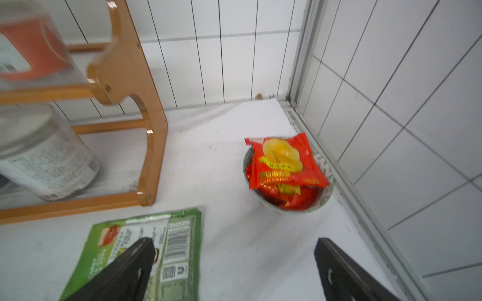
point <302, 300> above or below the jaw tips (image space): below
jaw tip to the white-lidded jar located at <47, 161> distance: 259 mm
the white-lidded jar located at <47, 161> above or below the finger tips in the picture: above
